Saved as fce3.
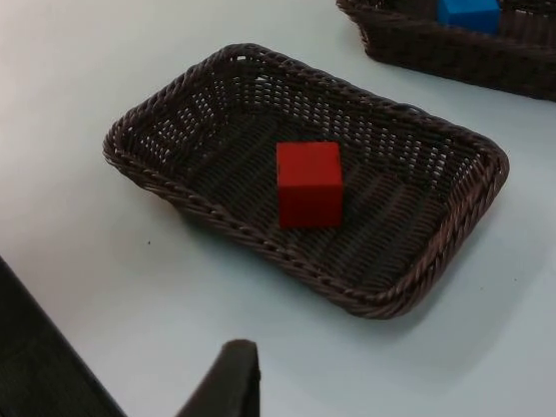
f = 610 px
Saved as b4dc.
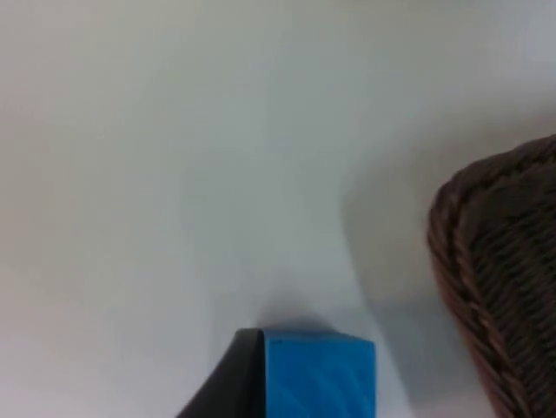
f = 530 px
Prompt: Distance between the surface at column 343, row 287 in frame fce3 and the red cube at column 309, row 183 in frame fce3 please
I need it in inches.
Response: Estimated: 3.8 inches.

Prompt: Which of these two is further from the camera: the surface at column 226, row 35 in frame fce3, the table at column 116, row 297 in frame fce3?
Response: Probably the surface at column 226, row 35 in frame fce3.

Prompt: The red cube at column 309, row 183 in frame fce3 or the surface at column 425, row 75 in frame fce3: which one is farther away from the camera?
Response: My answer is the surface at column 425, row 75 in frame fce3.

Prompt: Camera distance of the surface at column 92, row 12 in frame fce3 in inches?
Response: I'd estimate 30.0 inches.

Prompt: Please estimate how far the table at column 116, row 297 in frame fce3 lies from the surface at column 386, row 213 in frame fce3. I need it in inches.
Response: My estimate is 8.9 inches.

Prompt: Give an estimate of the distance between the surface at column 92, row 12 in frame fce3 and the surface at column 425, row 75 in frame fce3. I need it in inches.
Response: 16.3 inches

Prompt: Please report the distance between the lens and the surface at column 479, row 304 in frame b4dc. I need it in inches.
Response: I'd estimate 9.3 inches.

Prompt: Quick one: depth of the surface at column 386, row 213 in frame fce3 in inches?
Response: 19.9 inches, roughly.

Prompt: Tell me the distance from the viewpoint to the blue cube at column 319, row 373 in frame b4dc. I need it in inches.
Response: Its depth is about 9.1 inches.

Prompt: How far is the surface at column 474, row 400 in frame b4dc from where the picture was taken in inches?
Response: That's 11.6 inches.

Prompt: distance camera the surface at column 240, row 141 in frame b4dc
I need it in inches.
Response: Around 11.5 inches.

